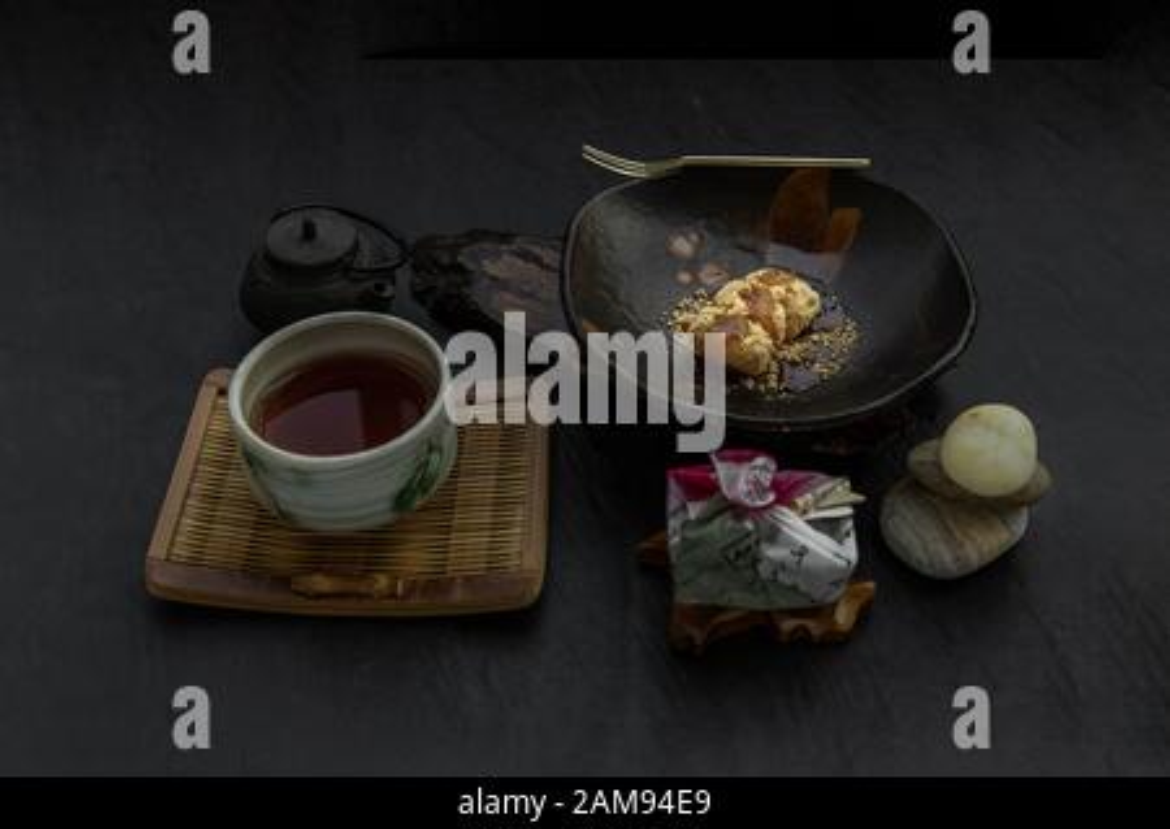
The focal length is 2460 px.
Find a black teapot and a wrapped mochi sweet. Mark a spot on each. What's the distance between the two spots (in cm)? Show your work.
Black teapot: pixel (321, 266), depth ≈ 93.5 cm
Wrapped mochi sweet: pixel (757, 534), depth ≈ 86.2 cm
Offset in the image plane ≈ 18.9 cm
Depth offset = 93.5 - 86.2 = 7.3 cm
Total distance = √(offset in the image plane² + depth offset²) = √(18.9² + 7.3²) = 20.3 cm
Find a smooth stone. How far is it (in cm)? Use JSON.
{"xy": [947, 531], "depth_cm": 90.7}
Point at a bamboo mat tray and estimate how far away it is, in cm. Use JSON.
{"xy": [354, 567], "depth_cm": 90.7}
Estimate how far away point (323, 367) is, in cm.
91.3
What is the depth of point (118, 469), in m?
0.95
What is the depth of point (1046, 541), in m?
0.93
